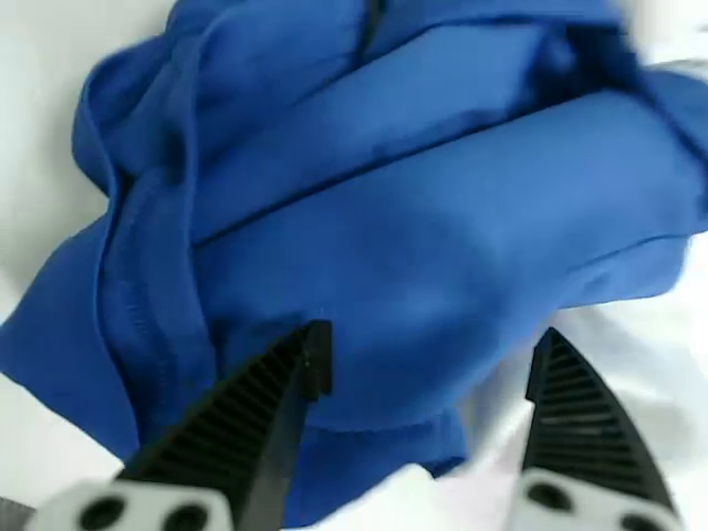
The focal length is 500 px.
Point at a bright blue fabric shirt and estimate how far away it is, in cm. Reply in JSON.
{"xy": [420, 222], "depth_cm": 12.3}
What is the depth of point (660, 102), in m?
0.125
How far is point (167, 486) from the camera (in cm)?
8.0
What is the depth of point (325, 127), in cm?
12.4
